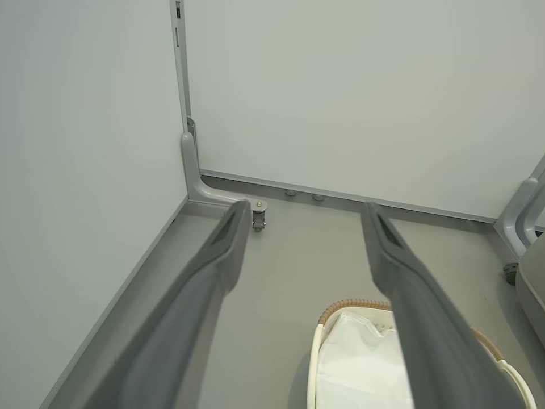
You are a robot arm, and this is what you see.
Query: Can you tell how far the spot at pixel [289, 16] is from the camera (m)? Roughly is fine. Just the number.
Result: 0.58
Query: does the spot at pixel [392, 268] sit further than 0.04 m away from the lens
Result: yes
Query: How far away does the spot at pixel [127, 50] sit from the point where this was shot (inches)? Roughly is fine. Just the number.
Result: 16
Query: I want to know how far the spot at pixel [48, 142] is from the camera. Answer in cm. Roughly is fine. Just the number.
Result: 32
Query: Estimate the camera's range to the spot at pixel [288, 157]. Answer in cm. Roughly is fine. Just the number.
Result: 78
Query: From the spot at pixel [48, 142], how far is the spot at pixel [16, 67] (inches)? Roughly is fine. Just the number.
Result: 3
